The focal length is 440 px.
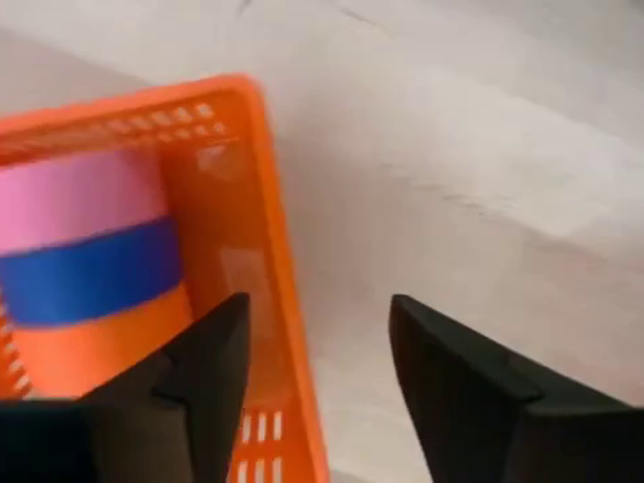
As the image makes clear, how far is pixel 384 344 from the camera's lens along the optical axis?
200mm

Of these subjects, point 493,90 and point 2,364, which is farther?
point 493,90

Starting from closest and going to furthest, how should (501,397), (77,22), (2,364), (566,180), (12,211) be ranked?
(501,397) < (12,211) < (2,364) < (77,22) < (566,180)

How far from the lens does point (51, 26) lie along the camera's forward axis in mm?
164

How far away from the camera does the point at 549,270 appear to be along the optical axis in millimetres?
196

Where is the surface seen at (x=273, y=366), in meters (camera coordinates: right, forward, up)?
(-0.022, 0.191, -0.055)

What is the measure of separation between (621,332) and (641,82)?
105mm

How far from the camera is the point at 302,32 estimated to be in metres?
0.170

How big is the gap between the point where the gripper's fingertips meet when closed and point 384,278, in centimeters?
8.8

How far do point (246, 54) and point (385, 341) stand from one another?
0.448ft

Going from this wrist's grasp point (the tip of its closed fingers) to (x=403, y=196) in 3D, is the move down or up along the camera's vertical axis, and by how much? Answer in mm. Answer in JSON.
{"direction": "up", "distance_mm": 37}

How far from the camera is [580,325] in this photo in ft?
0.663

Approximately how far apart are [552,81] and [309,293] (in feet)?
0.427

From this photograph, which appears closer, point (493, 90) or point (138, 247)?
point (138, 247)

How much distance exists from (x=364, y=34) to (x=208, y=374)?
15.0 cm

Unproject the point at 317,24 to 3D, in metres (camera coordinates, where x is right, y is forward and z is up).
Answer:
(-0.002, 0.170, 0.085)

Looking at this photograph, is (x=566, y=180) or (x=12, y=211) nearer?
(x=12, y=211)

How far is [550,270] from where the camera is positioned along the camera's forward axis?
0.196 metres

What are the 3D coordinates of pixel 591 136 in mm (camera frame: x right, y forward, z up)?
(108, 184, 43)

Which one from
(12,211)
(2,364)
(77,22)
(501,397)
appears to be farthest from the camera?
(77,22)

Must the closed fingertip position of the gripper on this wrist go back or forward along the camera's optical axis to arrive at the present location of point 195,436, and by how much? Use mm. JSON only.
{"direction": "back", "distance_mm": 49}

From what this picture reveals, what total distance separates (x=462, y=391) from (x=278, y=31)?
14.9cm

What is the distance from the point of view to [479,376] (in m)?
0.069

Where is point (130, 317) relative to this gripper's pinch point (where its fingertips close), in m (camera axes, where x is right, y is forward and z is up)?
(-0.051, 0.000, -0.002)

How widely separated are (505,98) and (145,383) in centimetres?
17.3

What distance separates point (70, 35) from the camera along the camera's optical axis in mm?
165

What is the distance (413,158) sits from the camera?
0.600 ft
